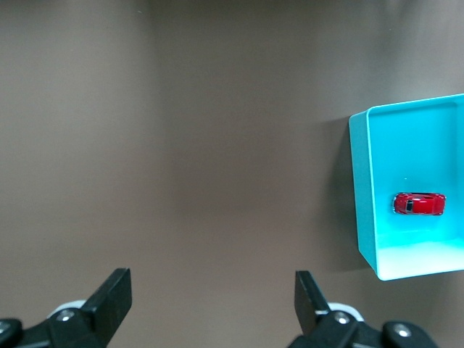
Gust hitting the box at (360, 196) on its centre-facing side: would it move left or right in the photo?
A: left
B: right
B: right
Right or left: which direction should I push the box at (360, 196) to close its gap with the photo's centre line?
A: left
B: right
A: left
If the camera turned away from the toy at (418, 204) by mistake, from which edge of the view would the toy at (418, 204) leave, left or right?
A: right
B: left
A: right
